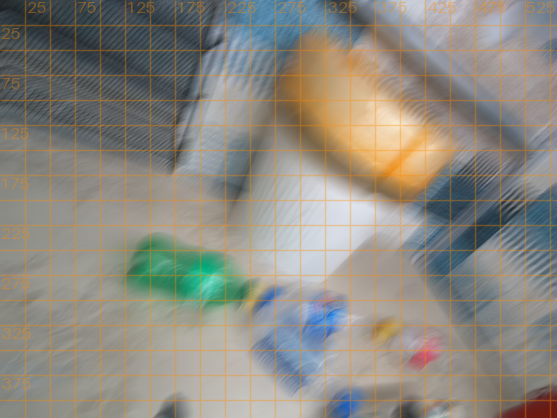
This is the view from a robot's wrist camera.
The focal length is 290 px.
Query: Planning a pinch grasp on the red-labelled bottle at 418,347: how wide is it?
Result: About 0.059 m
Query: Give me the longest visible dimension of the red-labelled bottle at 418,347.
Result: About 0.160 m
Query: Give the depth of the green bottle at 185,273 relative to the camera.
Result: About 0.347 m
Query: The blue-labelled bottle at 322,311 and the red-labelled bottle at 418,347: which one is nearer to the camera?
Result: The blue-labelled bottle
